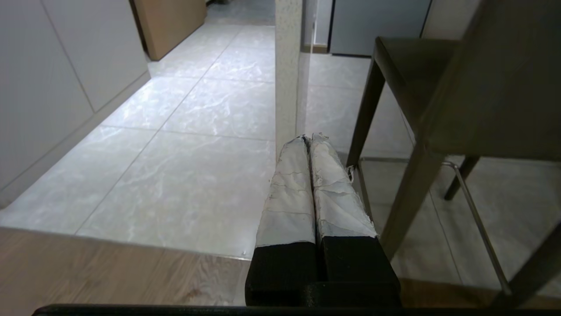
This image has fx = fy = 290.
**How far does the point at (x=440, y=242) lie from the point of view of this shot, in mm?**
roughly 903 millimeters

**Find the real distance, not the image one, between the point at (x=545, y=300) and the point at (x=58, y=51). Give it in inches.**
roughly 72 inches

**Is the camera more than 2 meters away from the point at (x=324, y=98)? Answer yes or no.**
no

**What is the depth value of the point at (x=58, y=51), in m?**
roughly 1.12 meters

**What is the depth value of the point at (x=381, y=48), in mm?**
roughly 663 millimeters

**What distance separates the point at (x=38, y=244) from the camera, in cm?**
roughly 87 centimeters

